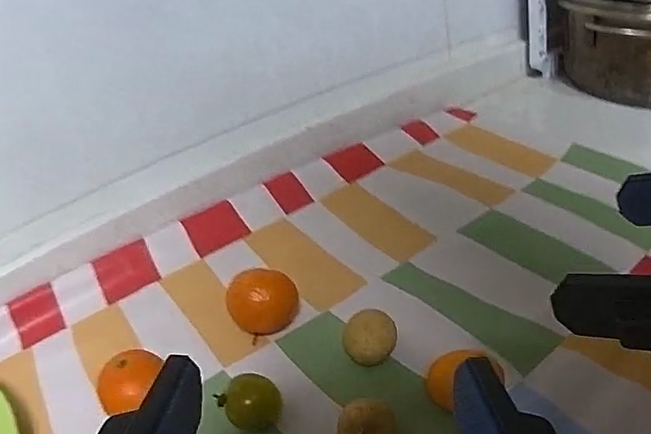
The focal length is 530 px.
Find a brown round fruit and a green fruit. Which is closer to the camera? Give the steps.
Brown round fruit: at (368, 421), depth ≈ 21.2 cm
Green fruit: at (253, 401), depth ≈ 23.4 cm
Depths: 21.2 < 23.4
Answer: brown round fruit
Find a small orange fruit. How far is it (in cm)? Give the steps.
Position in the image: (263, 297)
Edges: (226, 301), (299, 301)
Span in pixels = 299 - 226 = 73 px
Physical span ≈ 4.1 cm
Depth = focal length · physical span / span in pixels = 530 · 4.1 / 73 = 29.8 cm
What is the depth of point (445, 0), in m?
0.499
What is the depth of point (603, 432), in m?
0.204
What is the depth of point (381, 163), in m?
0.450
